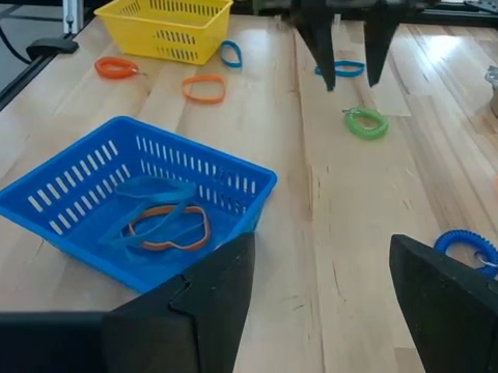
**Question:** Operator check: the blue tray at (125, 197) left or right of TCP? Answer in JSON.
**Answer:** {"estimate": "left"}

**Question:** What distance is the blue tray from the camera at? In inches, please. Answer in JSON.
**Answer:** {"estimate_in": 11.2}

